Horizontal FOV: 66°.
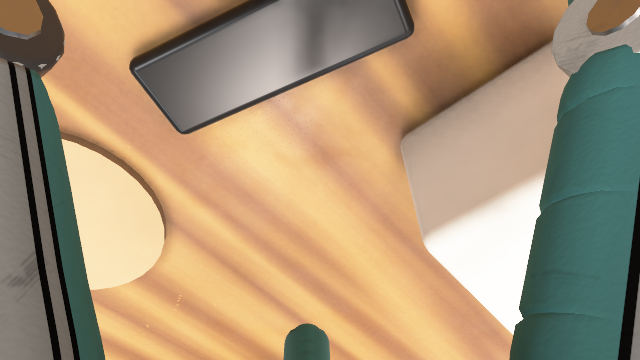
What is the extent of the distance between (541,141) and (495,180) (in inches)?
0.98

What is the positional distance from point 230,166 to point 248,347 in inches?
7.76

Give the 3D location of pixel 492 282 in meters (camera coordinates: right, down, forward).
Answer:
(0.082, 0.048, 0.232)

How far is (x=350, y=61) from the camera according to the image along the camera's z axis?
9.67 inches

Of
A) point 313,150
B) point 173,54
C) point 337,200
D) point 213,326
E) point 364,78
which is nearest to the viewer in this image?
point 173,54

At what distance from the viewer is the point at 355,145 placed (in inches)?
11.48

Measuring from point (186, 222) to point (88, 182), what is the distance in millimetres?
66

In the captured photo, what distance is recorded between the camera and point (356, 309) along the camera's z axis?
1.287 ft

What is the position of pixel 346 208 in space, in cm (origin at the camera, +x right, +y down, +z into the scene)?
(1.7, 1.9, 32.3)

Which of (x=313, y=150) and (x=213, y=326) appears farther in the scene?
(x=213, y=326)

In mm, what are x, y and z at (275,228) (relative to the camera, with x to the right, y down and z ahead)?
(-30, 33, 334)

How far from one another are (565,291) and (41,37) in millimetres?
65

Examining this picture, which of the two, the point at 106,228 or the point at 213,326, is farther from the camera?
the point at 213,326

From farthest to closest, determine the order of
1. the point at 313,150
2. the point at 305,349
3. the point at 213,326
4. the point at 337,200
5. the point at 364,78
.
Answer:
the point at 213,326, the point at 337,200, the point at 313,150, the point at 364,78, the point at 305,349

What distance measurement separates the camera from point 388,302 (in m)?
0.387

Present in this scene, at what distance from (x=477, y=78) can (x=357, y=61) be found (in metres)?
0.066

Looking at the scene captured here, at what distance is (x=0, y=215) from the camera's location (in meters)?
0.045

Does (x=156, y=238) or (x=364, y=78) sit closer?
(x=364, y=78)

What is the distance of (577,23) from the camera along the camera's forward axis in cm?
6.3

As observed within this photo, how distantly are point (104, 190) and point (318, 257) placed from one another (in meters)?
0.149

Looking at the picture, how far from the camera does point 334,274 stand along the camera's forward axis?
1.198ft

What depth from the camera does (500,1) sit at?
0.239 metres

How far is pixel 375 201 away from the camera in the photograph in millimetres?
320
